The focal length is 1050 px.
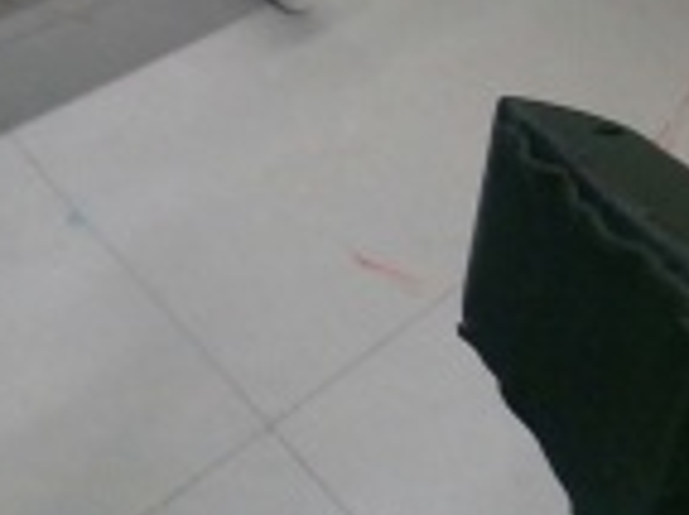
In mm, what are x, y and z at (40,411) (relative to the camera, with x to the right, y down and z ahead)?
(-47, 24, 156)

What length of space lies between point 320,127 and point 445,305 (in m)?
0.045

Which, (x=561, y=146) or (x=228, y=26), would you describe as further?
(x=228, y=26)

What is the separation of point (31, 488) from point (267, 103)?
9.8 centimetres

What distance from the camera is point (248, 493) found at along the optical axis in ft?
0.531

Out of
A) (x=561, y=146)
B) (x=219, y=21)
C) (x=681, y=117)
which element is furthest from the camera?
(x=681, y=117)

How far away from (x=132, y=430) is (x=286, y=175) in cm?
6.5

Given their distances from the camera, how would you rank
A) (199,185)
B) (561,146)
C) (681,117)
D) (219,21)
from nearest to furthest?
(561,146) < (199,185) < (219,21) < (681,117)

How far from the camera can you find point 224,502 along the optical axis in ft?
0.522

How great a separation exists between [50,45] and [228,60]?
0.037m

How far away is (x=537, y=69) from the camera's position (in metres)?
0.250

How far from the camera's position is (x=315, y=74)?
8.85 inches

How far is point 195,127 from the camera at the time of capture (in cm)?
20.3

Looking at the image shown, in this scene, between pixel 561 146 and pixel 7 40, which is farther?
pixel 7 40

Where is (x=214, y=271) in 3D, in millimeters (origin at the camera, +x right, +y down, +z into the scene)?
(-23, 3, 185)

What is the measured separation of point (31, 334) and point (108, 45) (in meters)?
0.072

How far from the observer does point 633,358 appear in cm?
9.4

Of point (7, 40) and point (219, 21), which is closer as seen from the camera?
point (7, 40)

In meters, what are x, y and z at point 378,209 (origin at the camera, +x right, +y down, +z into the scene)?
(0.005, -0.009, 0.208)

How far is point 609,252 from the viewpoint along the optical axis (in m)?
0.096

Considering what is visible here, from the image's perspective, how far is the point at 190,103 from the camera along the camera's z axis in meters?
0.207

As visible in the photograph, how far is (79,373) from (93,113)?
0.058 meters

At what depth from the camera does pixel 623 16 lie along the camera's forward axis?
0.901 feet
